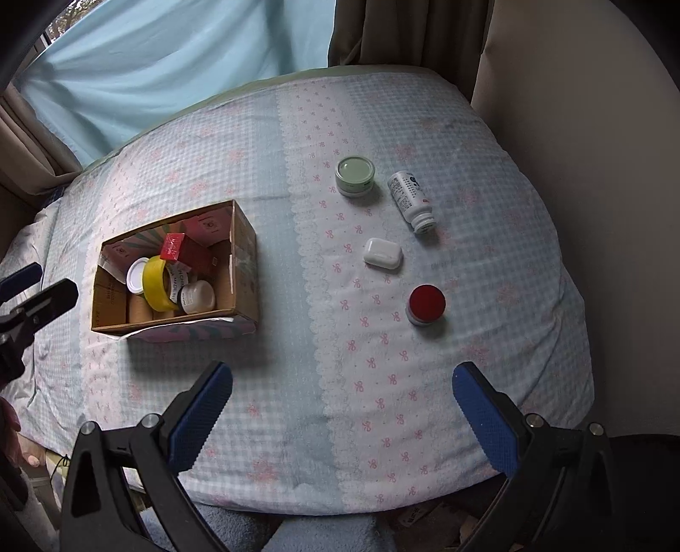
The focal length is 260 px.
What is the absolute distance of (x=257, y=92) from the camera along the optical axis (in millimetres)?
540

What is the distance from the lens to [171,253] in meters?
0.31

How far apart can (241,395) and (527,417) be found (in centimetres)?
37.8

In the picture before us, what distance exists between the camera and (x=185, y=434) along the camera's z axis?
0.220 ft

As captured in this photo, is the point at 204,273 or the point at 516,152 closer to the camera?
the point at 204,273

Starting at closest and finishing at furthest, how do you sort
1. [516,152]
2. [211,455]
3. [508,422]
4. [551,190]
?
[508,422] < [211,455] < [551,190] < [516,152]

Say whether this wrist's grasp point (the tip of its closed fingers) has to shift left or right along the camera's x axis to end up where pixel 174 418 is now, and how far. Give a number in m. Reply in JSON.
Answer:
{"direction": "left", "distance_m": 0.058}

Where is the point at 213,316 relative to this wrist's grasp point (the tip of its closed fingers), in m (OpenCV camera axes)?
(-0.161, -0.004, 0.169)

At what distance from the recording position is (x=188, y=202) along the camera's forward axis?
1.487 ft

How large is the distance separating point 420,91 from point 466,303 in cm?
56.4

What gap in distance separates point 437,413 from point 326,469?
0.595ft

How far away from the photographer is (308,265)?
0.41 m

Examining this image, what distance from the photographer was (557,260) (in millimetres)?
380

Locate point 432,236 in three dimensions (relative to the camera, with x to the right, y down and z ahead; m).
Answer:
(0.151, -0.091, 0.410)

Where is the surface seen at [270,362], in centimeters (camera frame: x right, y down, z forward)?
(-10.5, 10.7, 36.7)

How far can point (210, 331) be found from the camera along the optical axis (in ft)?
1.11

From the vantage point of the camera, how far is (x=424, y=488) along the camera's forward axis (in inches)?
11.42

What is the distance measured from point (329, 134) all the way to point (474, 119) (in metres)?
0.38

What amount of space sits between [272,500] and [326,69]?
101.7 cm

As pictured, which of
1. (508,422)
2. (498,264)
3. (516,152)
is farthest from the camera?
(516,152)

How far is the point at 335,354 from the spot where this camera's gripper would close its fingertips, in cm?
24.4

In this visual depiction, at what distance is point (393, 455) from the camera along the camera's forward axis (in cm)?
31.4

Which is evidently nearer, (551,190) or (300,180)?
(300,180)

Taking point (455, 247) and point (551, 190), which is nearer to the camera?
point (455, 247)

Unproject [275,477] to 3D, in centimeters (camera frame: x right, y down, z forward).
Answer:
(-9.9, 28.1, 30.8)

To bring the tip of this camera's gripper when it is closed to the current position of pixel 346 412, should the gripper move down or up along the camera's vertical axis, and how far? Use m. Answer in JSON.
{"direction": "down", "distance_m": 0.135}

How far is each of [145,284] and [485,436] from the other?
1.420ft
